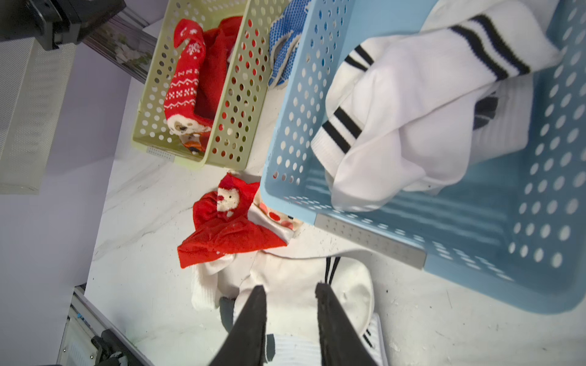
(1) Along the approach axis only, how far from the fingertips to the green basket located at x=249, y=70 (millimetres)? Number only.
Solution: 255
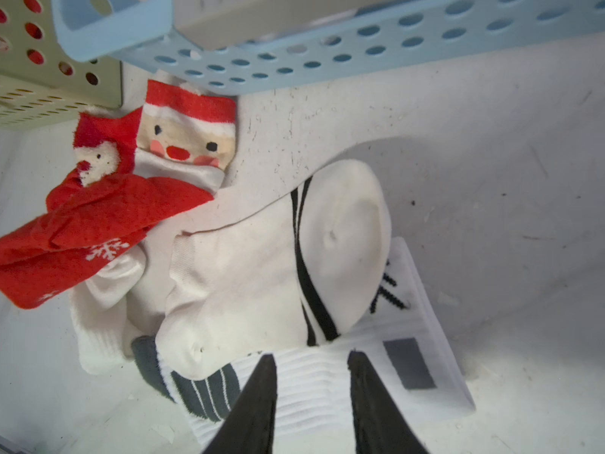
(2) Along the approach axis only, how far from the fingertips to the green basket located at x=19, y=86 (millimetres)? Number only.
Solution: 117
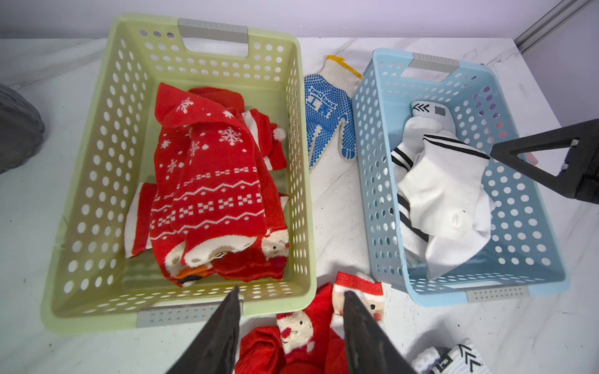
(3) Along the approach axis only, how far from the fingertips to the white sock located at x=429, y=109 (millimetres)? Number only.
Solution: 314
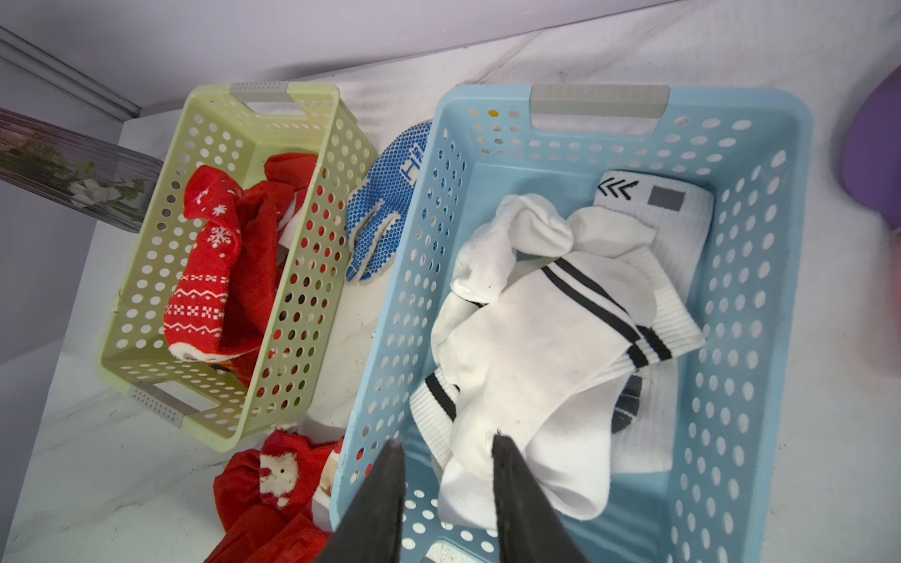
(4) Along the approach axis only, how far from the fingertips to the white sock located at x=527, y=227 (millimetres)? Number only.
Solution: 167
